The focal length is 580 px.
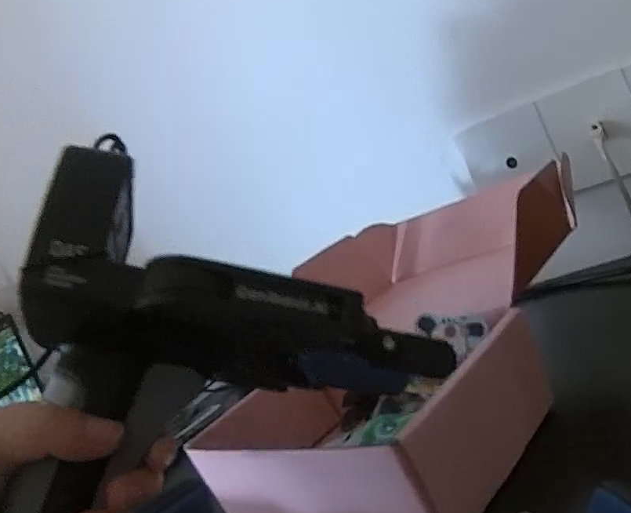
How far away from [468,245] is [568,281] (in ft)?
0.356

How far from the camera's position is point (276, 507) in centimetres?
28.1

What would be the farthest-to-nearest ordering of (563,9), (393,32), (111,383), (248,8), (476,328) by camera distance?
(248,8), (393,32), (563,9), (476,328), (111,383)

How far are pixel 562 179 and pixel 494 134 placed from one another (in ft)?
0.606

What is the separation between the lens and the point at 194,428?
1.846ft

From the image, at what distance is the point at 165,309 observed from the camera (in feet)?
0.655

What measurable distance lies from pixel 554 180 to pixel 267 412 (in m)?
0.232

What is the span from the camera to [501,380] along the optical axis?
251 mm

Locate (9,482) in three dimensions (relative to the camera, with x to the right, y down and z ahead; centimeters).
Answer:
(-12.3, 8.1, 19.2)

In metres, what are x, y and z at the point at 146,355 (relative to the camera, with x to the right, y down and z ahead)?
(-0.067, 0.037, 0.219)

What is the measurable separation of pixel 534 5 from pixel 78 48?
0.629 meters

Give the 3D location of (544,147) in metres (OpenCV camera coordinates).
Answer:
(0.200, -0.102, 0.486)

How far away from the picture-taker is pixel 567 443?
0.796 feet

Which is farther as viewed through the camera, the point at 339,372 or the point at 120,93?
the point at 120,93

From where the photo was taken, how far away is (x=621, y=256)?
46.9 cm

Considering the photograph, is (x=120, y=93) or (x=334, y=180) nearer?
(x=334, y=180)

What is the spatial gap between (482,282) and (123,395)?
225mm

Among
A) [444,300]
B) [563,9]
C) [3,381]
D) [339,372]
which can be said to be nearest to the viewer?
[339,372]

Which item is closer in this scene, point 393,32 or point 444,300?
point 444,300

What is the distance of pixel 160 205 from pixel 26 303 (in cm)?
57.5

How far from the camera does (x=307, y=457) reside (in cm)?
24.0

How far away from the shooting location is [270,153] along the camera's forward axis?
25.69 inches

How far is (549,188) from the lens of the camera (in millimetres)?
316
